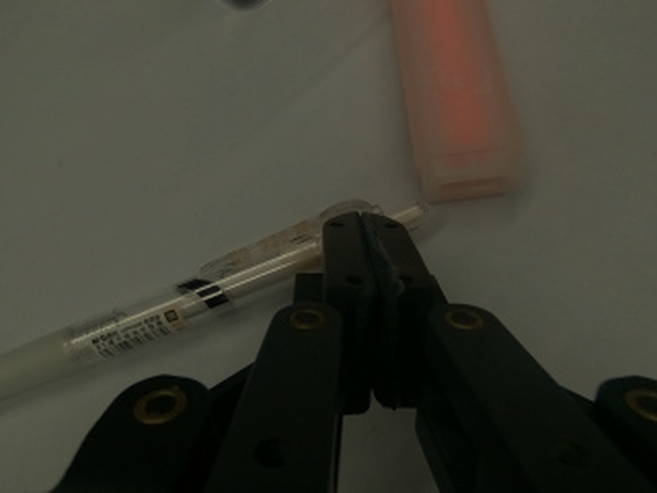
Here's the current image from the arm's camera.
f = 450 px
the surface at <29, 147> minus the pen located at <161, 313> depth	4 cm
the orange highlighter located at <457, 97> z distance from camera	11 cm
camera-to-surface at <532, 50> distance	13 cm
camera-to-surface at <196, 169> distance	14 cm
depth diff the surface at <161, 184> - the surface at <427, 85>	2 cm
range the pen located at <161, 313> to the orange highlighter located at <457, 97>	9 cm
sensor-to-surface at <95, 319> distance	12 cm
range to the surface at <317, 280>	9 cm
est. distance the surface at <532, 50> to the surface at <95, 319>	15 cm
